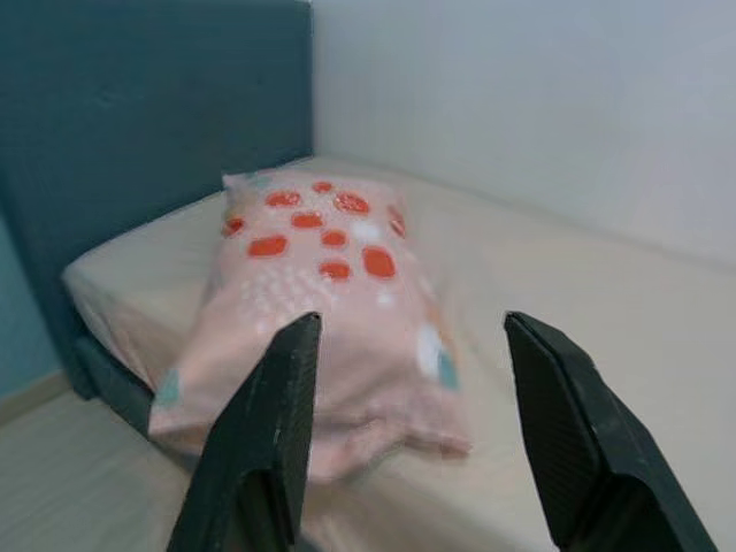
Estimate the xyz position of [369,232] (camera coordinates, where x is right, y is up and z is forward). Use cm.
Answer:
(0.2, 5.7, 71.1)

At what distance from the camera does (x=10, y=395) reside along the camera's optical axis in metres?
1.073

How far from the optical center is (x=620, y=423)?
0.074 metres

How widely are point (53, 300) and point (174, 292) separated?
1.126 feet

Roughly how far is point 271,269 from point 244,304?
0.067 meters

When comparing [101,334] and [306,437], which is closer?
[306,437]

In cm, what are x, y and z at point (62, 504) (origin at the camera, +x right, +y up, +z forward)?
(-61.2, -47.0, 92.7)

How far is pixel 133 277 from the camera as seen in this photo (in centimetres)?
89.8

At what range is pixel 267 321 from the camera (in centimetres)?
54.7

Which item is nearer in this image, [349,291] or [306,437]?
[306,437]

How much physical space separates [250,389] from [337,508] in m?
0.621

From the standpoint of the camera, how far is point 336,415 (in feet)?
1.816

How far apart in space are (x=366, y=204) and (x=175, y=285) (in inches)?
15.41

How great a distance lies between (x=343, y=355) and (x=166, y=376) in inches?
8.20

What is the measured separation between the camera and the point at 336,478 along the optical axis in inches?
23.55

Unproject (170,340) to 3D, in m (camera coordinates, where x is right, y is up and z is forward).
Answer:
(-0.338, -0.121, 0.794)

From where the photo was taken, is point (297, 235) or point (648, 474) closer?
point (648, 474)

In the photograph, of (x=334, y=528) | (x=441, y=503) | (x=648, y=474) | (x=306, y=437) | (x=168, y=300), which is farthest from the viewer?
(x=168, y=300)

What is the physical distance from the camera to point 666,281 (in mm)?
899

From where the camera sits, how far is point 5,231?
94.1 cm

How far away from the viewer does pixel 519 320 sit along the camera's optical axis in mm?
105

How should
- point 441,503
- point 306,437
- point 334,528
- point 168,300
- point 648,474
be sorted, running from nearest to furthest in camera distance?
1. point 648,474
2. point 306,437
3. point 441,503
4. point 334,528
5. point 168,300

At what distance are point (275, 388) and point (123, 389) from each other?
3.555 feet
